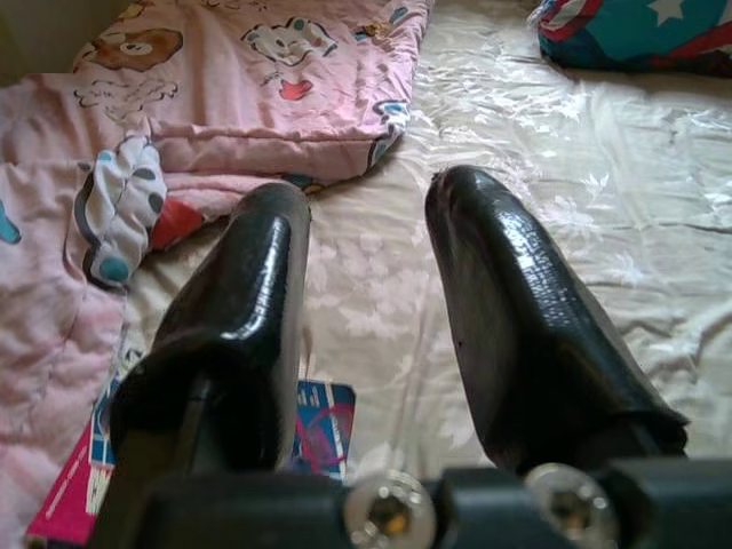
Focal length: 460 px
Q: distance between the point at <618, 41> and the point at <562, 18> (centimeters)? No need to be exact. 12 centimeters
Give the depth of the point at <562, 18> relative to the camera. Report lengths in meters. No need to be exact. 0.93 meters
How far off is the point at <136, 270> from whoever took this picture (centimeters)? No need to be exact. 49 centimeters
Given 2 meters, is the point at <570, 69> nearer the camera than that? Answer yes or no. yes
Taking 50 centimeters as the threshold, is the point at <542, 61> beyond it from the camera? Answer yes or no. yes
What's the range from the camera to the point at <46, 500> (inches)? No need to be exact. 13 inches
